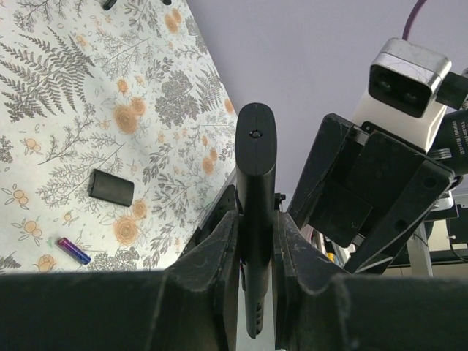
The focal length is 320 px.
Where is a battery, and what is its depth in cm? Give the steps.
Position in the image: (72, 250)
Opposite edges: (58, 239), (89, 263)
Size in the image = sqrt((89 - 58)**2 + (263 - 239)**2) = 39 px
True size ~ 4.6 cm
Depth = focal length * true size / size in the image = 320 * 4.6 / 39 = 37.7 cm
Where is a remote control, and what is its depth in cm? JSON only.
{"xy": [256, 167], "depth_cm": 10.4}
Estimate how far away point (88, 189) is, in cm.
40.8
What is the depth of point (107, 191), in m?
0.427
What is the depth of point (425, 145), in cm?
22.8
